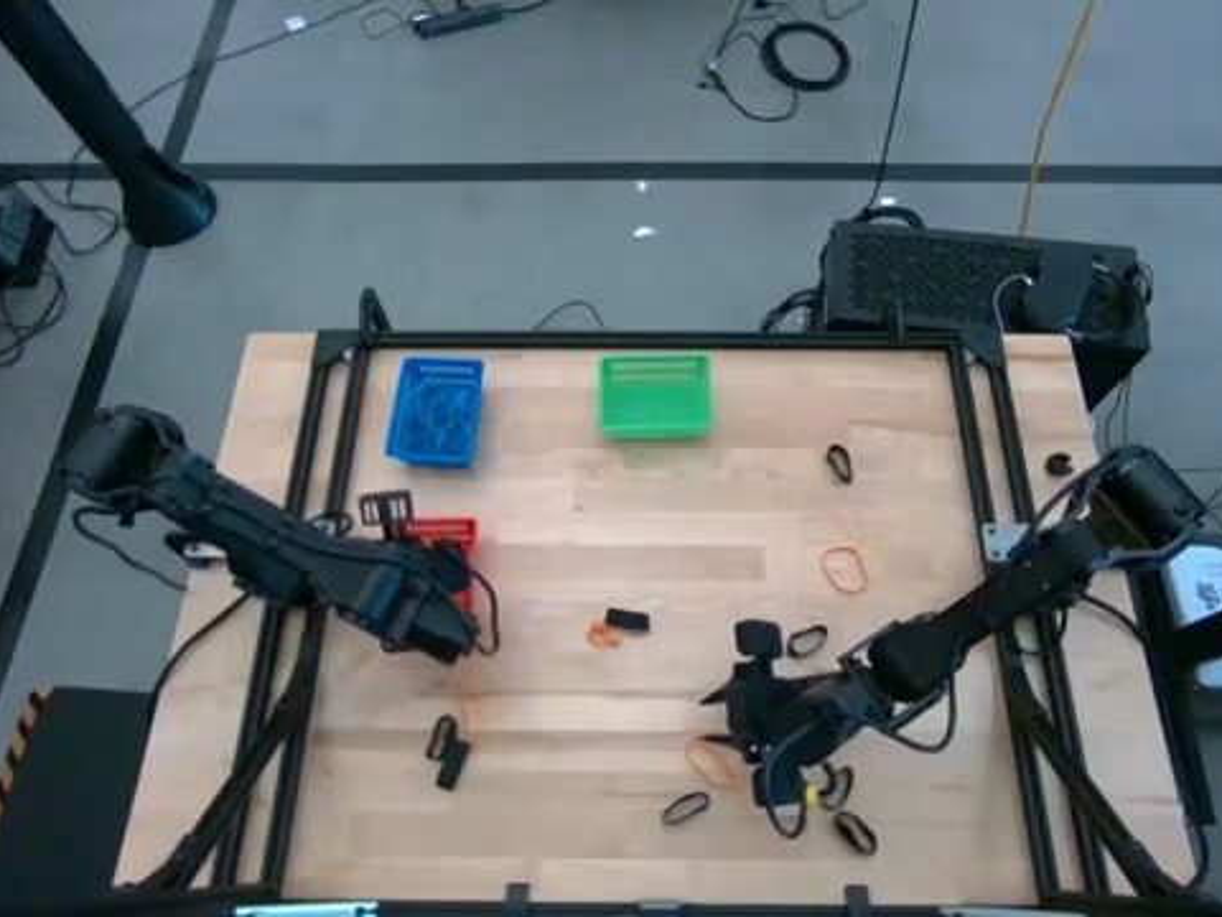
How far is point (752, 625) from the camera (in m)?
0.859
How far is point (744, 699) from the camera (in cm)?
77.8
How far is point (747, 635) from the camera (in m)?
0.855
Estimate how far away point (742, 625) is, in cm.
86.2
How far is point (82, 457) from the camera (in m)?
0.671
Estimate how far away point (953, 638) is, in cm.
71.5
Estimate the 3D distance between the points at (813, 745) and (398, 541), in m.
0.491
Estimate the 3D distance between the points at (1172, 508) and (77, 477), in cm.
89.8
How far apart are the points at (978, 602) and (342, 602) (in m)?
0.553
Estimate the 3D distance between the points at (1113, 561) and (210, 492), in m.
0.735
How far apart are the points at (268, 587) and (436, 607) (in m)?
0.222
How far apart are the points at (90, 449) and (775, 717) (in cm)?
65.4
